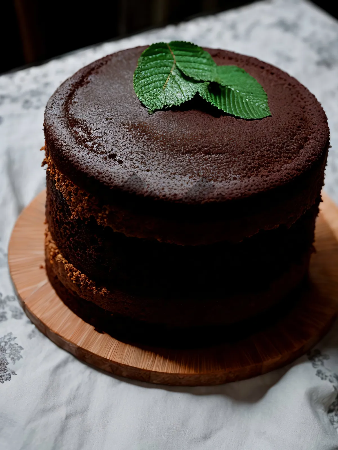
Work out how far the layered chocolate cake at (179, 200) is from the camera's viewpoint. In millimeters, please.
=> 450 millimeters
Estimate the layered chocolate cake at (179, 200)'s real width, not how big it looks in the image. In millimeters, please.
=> 182 millimeters
